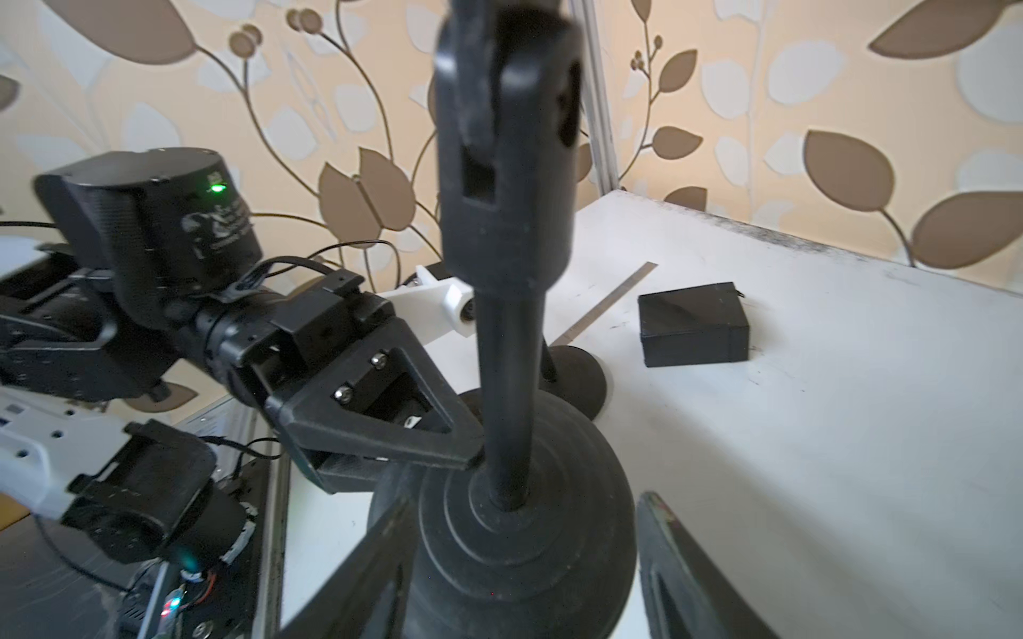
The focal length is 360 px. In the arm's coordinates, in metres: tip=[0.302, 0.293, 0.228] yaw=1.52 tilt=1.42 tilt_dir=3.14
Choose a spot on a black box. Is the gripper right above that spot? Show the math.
Black box: pixel (694, 327)
Spot straight below the gripper: (567, 597)
Error right in the image ≈ 0.129 m
Error up in the image ≈ 0.239 m
Image right, in the arm's axes = (cos(yaw), sin(yaw)) = (cos(1.52), sin(1.52)) = (0.051, 0.999)
Image up, in the arm's axes = (-sin(yaw), cos(yaw)) = (-0.999, 0.051)
Move = error right * image right + error up * image up = 0.129 * (0.051, 0.999) + 0.239 * (-0.999, 0.051) = (-0.232, 0.141) m
Target = tip + move = (0.302, 0.293) + (-0.232, 0.141) = (0.070, 0.434) m
Length of the move = sqrt((-0.232)^2 + 0.141^2) = 0.271 m
Lined up (within 0.02 m)? 0.271 >= 0.02, so no
